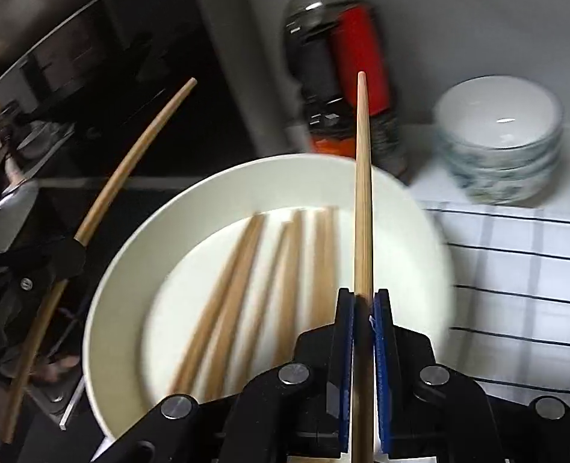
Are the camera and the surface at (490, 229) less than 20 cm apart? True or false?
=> False.
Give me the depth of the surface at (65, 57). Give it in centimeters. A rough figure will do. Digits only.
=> 46
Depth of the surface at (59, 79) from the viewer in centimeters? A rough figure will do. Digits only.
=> 51
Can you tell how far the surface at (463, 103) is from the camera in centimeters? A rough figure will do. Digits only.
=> 30
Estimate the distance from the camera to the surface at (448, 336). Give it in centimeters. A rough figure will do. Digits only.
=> 25
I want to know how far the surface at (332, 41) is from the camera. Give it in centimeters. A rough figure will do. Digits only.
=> 28
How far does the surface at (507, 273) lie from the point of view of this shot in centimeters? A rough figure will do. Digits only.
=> 27
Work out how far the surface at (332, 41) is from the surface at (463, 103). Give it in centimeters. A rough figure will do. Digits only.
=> 14
